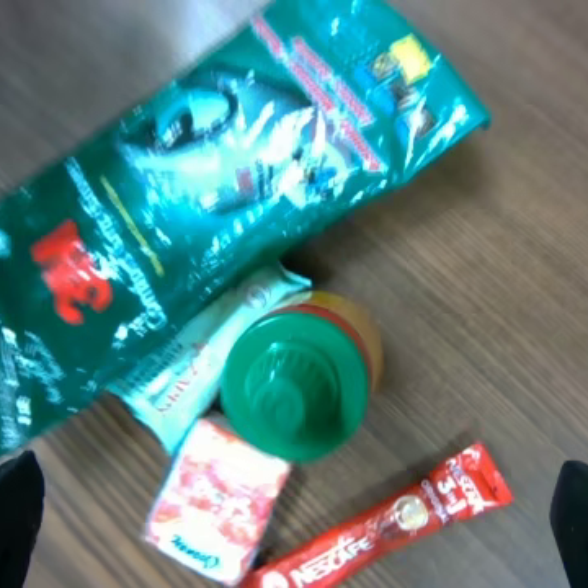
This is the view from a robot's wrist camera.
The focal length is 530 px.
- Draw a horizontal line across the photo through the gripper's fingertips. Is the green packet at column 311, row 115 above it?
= yes
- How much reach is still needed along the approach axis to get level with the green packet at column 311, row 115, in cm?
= 20.4
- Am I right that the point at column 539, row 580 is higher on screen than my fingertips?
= no
